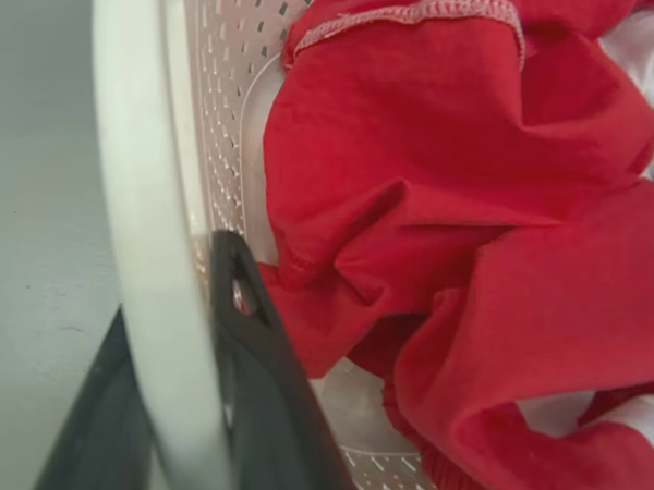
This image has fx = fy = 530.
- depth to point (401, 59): 15.9 cm.
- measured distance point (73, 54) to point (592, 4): 19.6 cm.
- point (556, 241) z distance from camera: 16.3 cm.
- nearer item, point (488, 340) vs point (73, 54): Point (488, 340).
